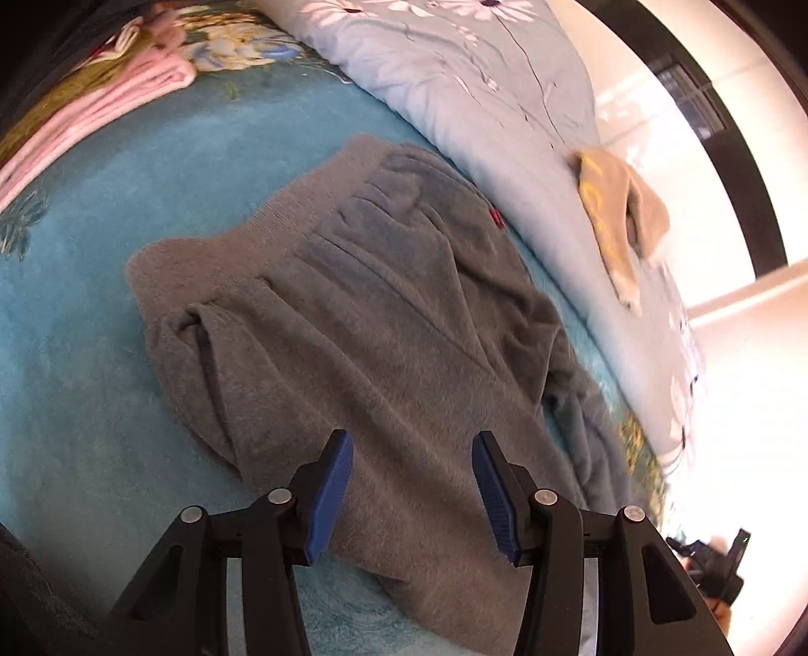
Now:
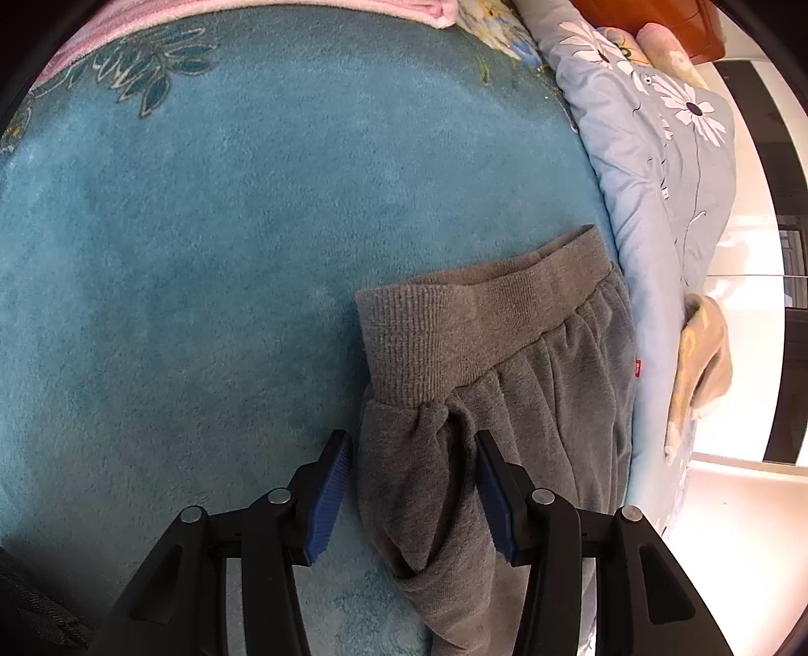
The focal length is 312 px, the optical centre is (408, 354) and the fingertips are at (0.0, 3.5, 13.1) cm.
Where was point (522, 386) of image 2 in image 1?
[299, 284]
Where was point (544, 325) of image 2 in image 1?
[310, 224]
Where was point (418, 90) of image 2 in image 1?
[171, 142]
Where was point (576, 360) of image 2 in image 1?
[373, 233]
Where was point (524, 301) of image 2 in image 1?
[277, 219]
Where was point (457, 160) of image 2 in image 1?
[210, 167]
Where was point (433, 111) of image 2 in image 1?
[184, 148]
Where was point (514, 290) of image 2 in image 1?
[264, 222]
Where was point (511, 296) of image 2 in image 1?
[263, 227]
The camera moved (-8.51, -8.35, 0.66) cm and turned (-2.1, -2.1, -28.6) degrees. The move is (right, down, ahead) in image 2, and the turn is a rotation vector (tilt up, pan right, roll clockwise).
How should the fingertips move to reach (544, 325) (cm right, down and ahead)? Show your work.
In image 1: (310, 224)
Lens distortion: too large to triangulate
Depth ≈ 16.2 cm
Right of the camera ≈ 7.6 cm
Down from the camera ≈ -1.6 cm
Offset = (right, down, depth) − fingertips = (7.6, -1.6, 16.2) − (0.0, 3.5, 13.1) = (7.6, -5.1, 3.1) cm
Would the fingertips close on that exact spot? no
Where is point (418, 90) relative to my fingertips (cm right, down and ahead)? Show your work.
In image 1: (171, 142)
Lens distortion: too large to triangulate
Depth ≈ 13.8 cm
Right of the camera ≈ 0.6 cm
Down from the camera ≈ -16.0 cm
Offset = (right, down, depth) − fingertips = (0.6, -16.0, 13.8) − (0.0, 3.5, 13.1) = (0.6, -19.5, 0.7) cm
Would the fingertips close on that exact spot? no
